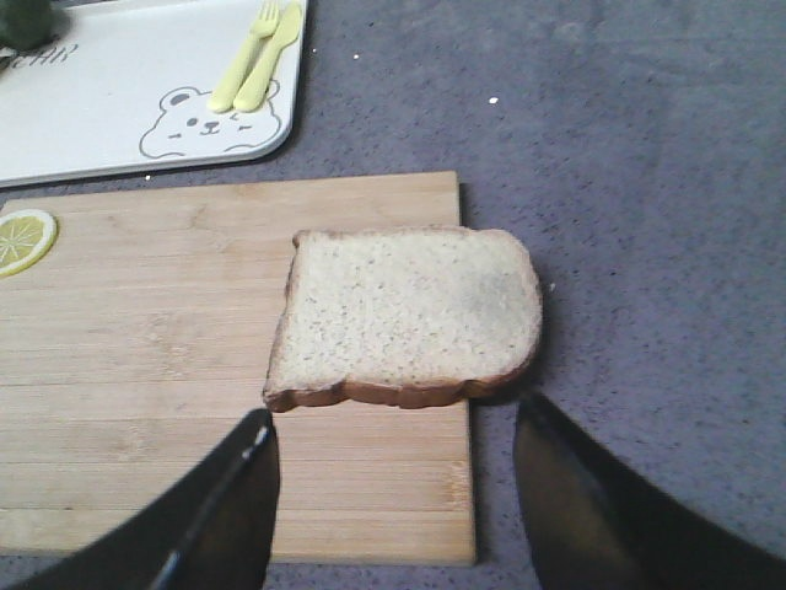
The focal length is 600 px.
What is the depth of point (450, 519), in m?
0.27
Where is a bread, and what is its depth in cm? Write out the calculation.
Position in the image: (402, 316)
Edge pixels: (281, 320), (541, 314)
Apparent size = sqrt((541 - 281)^2 + (320 - 314)^2) = 260 px
True size ≈ 13.6 cm
Distance from the camera = focal length * true size / apparent size = 600 * 13.6 / 260 = 31.4 cm
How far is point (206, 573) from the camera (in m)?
0.08
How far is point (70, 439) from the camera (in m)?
0.32
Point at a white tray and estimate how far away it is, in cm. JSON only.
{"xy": [107, 101], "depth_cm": 52.8}
